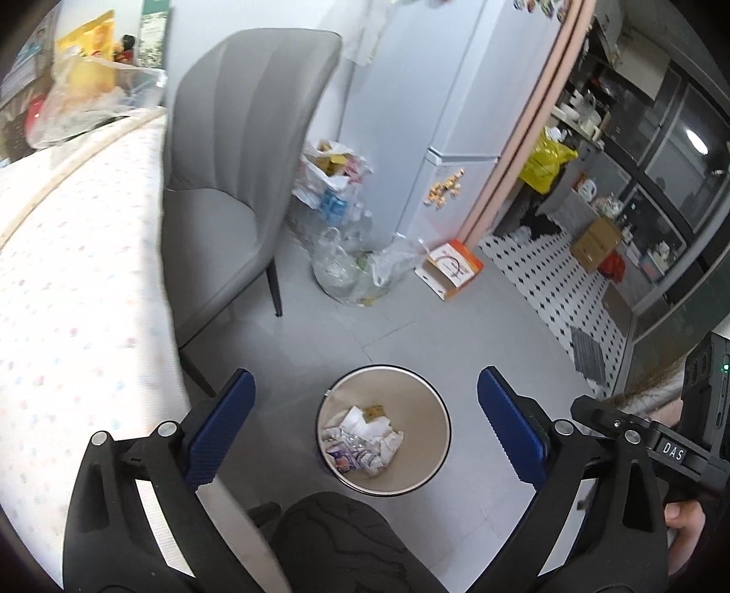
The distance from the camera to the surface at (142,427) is 3.9 inches.
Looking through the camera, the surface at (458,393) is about 37.5 inches away.
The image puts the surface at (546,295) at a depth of 56.9 inches.
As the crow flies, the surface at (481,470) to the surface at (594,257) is 77.2 inches.
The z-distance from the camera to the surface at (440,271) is 45.6 inches.
